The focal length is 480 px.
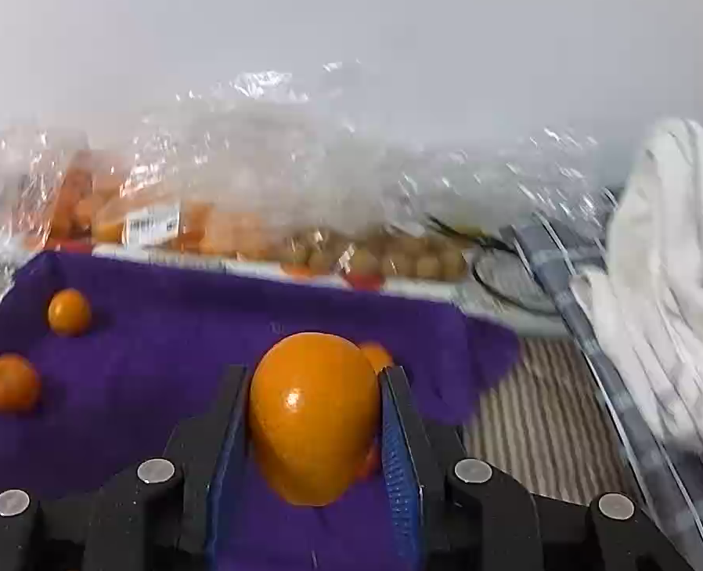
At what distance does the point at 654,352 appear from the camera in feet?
0.85

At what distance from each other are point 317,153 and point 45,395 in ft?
0.94

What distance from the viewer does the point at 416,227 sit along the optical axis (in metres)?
0.41

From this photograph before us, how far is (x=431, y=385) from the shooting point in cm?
28.4

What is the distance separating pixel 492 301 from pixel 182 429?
0.30 m

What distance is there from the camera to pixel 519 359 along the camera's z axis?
1.143 feet

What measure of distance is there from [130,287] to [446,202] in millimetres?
253

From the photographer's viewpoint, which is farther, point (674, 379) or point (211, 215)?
point (211, 215)

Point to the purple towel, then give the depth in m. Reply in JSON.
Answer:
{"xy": [164, 343], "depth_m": 0.327}

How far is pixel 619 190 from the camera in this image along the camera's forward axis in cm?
40.6

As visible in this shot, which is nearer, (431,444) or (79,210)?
(431,444)

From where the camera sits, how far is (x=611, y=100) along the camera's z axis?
1.352 feet

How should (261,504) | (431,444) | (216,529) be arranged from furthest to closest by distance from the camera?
(261,504) > (431,444) > (216,529)

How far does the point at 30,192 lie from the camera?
0.38m

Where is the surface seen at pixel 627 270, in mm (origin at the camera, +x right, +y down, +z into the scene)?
(199, -8, 307)

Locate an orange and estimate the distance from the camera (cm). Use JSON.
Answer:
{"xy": [315, 417], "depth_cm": 9.9}

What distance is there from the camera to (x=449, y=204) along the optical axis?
0.36 metres

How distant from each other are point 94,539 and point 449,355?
0.861ft

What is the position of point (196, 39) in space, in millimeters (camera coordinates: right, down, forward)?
(-144, -231, 396)
